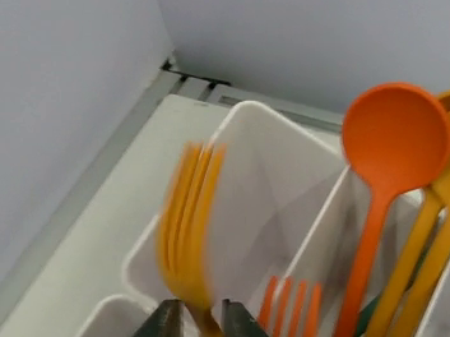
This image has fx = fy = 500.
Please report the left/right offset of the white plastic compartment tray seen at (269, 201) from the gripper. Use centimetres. right 3.5cm
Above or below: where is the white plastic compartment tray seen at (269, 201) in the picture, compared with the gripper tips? above
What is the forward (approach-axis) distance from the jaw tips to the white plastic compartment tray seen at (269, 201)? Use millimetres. 105mm
